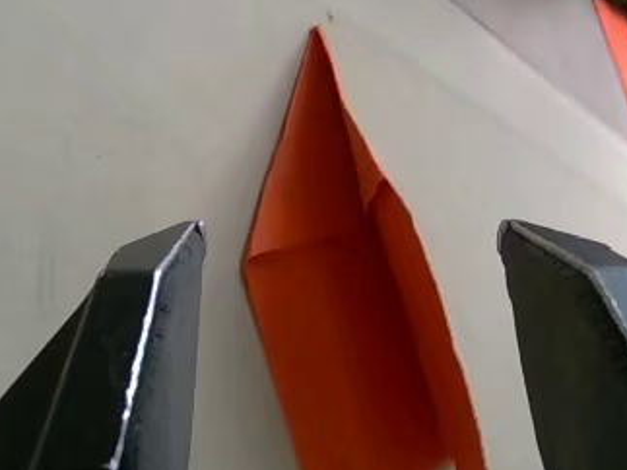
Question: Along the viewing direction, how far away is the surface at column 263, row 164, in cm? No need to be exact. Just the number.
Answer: 22

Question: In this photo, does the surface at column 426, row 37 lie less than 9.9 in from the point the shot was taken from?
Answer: No

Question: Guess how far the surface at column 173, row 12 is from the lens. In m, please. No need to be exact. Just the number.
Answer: 0.21

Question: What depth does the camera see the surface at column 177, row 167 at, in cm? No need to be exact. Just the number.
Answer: 19

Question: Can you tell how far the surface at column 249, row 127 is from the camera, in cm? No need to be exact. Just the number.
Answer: 22

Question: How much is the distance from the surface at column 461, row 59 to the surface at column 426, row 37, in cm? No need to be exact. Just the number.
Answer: 3

